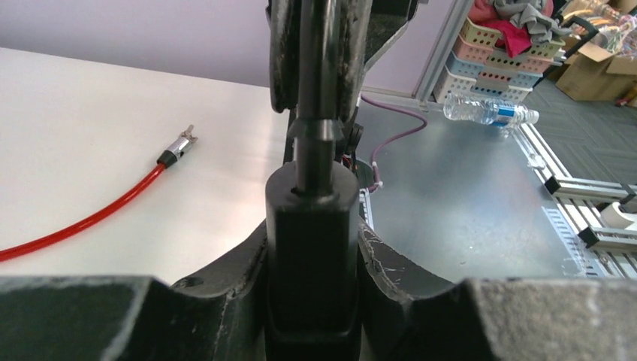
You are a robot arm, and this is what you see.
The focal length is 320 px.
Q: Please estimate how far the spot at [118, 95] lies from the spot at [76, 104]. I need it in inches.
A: approx 2.7 in
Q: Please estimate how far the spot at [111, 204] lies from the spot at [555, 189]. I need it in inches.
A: approx 29.7 in
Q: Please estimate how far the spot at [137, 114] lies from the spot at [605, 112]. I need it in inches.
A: approx 144.7 in
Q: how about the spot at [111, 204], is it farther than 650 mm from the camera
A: no
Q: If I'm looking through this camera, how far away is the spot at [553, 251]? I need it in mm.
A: Maybe 521 mm.
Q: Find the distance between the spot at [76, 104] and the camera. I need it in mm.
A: It's 570 mm away.
